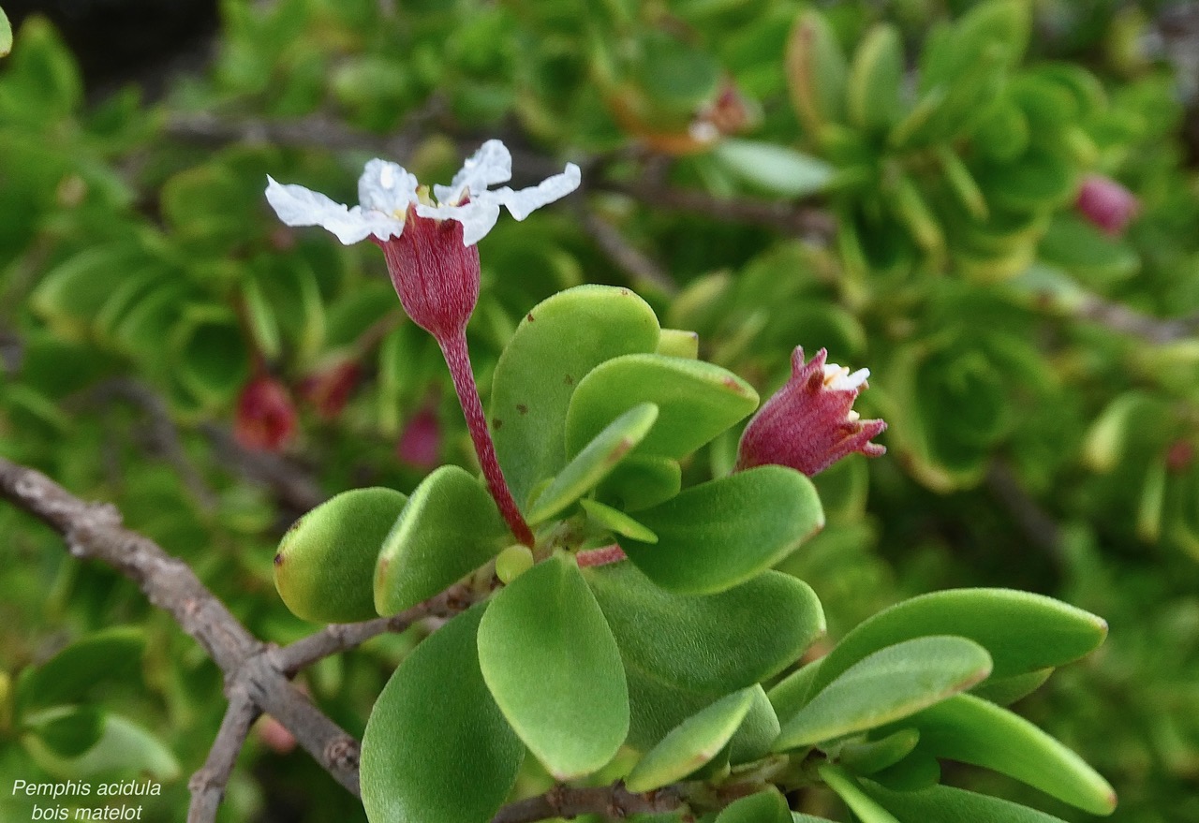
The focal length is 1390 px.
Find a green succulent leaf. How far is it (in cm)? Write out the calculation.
Position in the image: (979, 622)
Edges: (775, 703), (1105, 624)
Size in pixels = √((1105 − 775)² + (703 − 624)²) = 339 px
Actual size ≈ 2.1 cm
Distance = focal length × actual size ÷ size in pixels = 1390 × 2.1 ÷ 339 = 8.6 cm
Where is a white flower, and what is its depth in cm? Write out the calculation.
Position in the image: (403, 193)
Edges: (276, 213), (578, 183)
Size in pixels = √((578 − 276)² + (213 − 183)²) = 303 px
Actual size ≈ 2.0 cm
Distance = focal length × actual size ÷ size in pixels = 1390 × 2.0 ÷ 303 = 9.2 cm
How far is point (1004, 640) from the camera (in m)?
0.087
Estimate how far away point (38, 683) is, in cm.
11.9
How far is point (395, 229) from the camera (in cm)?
9.3
